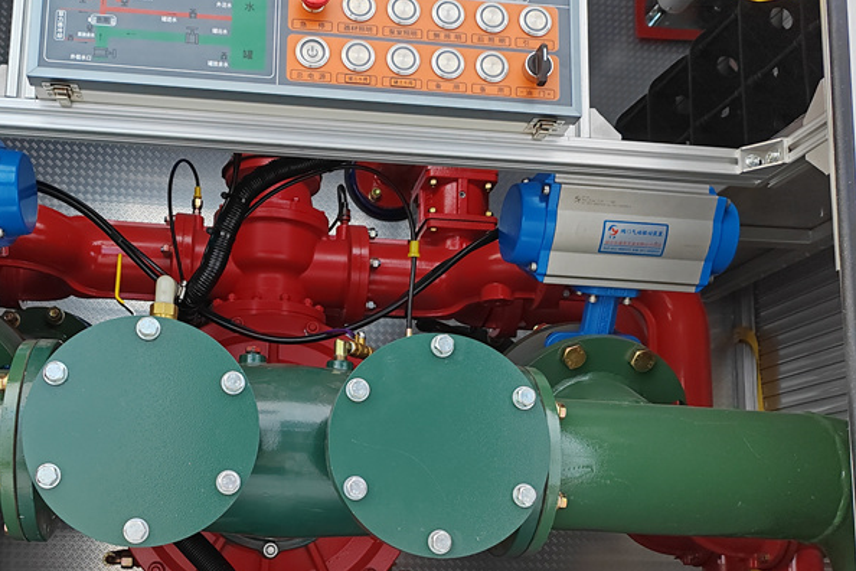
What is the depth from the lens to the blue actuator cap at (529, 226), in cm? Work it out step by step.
Opposite edges: (552, 174), (531, 273)
True size parallel to the image plane ≈ 15.4 cm
Size in pixels = sqrt((552 - 531)^2 + (273 - 174)^2) = 101 px
Focal length ≈ 900 px
Distance from the camera = focal length * true size / size in pixels = 900 * 15.4 / 101 = 137.2 cm
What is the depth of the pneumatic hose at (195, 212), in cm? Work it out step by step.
Opposite edges: (184, 157), (184, 282)
True size parallel to the image plane ≈ 19.6 cm
Size in pixels = 282 - 157 = 125 px
Distance from the camera = focal length * true size / size in pixels = 900 * 19.6 / 125 = 141.1 cm
